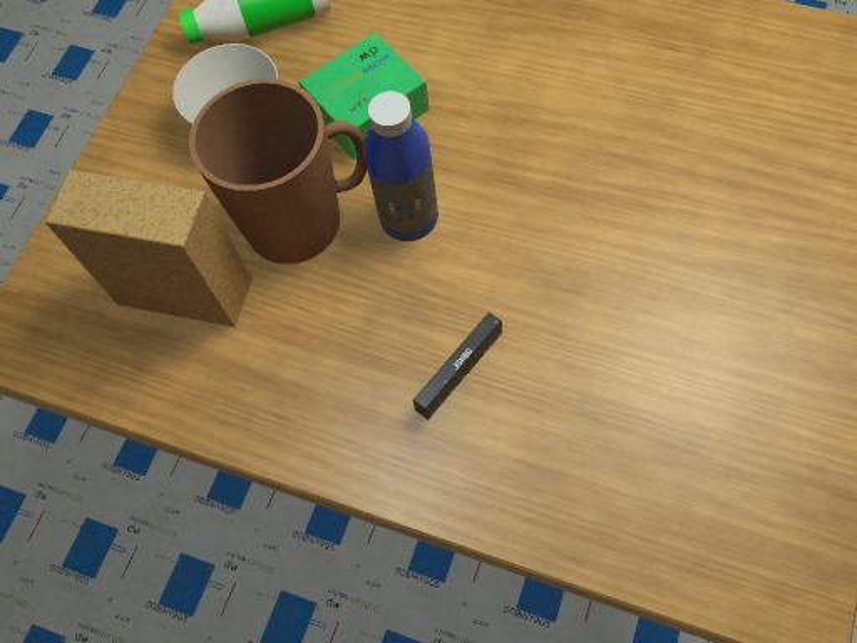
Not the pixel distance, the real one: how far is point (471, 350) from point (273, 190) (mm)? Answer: 188
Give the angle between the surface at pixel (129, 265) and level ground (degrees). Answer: 90
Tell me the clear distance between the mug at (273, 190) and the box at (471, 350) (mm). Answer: 149
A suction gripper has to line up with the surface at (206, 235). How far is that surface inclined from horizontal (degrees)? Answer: 90
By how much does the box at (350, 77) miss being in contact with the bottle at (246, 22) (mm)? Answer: 68
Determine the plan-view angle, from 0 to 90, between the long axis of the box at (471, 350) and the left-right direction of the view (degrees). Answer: 50
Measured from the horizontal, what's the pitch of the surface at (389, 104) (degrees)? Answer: 0
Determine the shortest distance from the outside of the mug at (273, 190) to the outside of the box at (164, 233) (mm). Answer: 12
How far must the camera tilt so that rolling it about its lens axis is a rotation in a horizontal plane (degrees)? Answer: 25
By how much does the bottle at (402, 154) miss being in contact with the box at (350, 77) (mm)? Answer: 51
